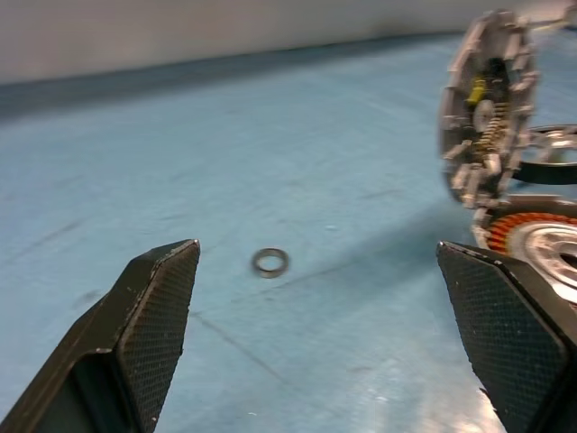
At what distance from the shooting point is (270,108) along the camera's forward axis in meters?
0.376

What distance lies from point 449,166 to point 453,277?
7.7cm

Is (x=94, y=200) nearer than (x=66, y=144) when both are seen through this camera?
Yes

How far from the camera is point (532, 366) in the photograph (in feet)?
0.212

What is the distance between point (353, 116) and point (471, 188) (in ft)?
0.692

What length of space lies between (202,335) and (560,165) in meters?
0.254

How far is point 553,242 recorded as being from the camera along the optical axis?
17.3cm

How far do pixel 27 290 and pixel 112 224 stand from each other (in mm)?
59

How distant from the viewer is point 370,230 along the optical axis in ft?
0.733

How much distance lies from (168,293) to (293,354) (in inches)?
3.54

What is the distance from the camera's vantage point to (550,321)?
62mm

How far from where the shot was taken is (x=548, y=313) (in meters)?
0.063

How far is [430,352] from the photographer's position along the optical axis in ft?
0.518

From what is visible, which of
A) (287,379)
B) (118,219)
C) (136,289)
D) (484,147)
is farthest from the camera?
(118,219)

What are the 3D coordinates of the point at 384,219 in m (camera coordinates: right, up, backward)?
(0.063, 0.000, -0.233)

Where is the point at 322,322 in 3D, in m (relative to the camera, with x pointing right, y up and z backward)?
(0.016, -0.049, -0.169)

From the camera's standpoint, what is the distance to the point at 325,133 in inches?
13.03

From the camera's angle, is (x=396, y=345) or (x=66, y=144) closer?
(x=396, y=345)

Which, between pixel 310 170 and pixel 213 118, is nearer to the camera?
pixel 310 170

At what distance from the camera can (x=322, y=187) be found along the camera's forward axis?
0.261m

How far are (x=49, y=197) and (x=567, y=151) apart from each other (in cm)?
37.0

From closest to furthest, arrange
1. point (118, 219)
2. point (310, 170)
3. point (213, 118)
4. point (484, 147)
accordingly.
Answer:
point (484, 147), point (118, 219), point (310, 170), point (213, 118)

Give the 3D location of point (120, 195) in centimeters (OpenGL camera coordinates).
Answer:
(-11.8, 1.7, -24.8)
